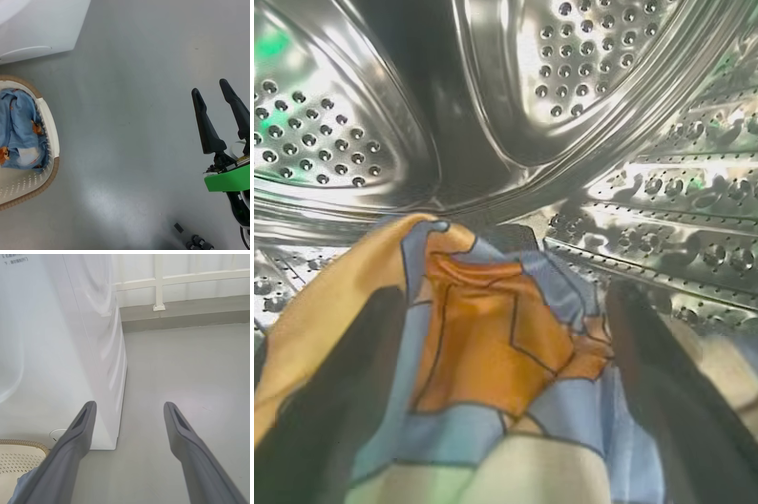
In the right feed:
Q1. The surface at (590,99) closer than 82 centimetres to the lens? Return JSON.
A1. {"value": true}

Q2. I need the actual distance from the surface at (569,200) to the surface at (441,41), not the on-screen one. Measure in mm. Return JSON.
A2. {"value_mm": 160}

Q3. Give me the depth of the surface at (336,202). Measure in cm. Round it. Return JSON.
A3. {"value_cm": 38}

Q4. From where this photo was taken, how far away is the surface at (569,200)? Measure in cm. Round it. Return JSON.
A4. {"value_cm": 39}

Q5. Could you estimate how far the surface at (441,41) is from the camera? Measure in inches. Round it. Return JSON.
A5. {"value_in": 12}

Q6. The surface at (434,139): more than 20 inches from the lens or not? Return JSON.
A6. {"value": false}

